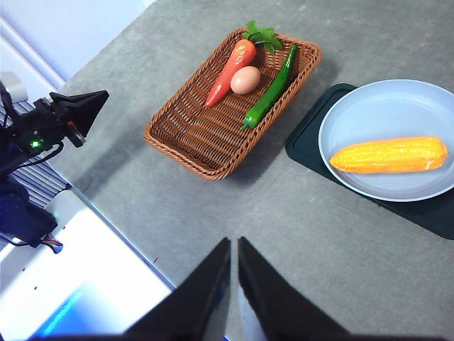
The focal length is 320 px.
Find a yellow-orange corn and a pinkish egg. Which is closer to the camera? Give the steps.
Yellow-orange corn: at (389, 155), depth ≈ 40.3 cm
Pinkish egg: at (246, 79), depth ≈ 55.0 cm
Comparison: 40.3 < 55.0
Closer: yellow-orange corn
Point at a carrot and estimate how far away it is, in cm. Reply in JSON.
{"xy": [228, 69], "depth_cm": 56.6}
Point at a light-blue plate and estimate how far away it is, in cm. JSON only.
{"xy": [369, 106], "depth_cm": 48.6}
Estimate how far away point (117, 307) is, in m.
0.46
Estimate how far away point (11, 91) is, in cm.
43.4
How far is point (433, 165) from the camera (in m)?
0.39
